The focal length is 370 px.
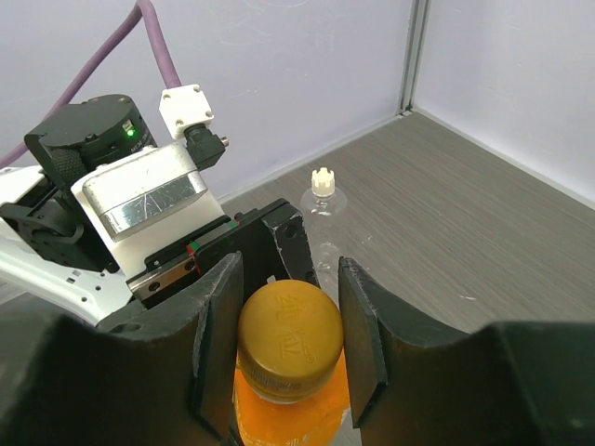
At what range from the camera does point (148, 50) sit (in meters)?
0.562

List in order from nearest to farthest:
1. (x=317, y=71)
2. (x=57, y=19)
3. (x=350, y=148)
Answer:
1. (x=57, y=19)
2. (x=317, y=71)
3. (x=350, y=148)

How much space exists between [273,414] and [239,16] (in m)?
0.638

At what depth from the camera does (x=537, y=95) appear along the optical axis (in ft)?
2.257

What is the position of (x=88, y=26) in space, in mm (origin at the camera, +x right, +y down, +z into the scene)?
(-293, -274, 502)

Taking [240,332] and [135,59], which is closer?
[240,332]

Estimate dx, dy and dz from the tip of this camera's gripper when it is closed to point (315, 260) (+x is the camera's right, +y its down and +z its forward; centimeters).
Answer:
(3.1, 4.7, 47.7)

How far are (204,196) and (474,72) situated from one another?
79.2 centimetres

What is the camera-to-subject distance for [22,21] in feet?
1.517

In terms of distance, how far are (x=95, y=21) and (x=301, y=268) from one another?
0.514m

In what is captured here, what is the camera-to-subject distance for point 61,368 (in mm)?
32

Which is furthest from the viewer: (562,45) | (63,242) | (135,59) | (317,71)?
(317,71)

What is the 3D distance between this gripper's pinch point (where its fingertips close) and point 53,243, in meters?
0.206

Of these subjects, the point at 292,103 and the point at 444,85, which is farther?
the point at 444,85

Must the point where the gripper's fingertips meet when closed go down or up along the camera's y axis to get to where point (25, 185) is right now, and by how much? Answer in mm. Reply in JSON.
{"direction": "up", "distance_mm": 48}

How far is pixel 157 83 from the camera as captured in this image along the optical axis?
600 millimetres

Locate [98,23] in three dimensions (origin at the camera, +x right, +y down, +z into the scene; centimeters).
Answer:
(-28.3, -28.0, 50.7)

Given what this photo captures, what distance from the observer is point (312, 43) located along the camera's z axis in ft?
2.349

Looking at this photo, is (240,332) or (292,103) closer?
(240,332)

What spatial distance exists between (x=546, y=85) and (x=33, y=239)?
0.814 meters

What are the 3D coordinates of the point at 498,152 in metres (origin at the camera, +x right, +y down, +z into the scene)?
(0.438, -0.153, 0.792)

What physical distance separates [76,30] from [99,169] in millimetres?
497

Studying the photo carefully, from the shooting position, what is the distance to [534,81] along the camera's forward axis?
2.242 feet

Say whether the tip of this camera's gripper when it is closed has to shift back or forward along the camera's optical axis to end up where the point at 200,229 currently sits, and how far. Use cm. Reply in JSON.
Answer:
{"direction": "forward", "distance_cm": 4.3}

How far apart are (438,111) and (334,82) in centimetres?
29.1

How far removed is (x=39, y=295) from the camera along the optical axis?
0.412m

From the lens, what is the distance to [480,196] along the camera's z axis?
2.311ft
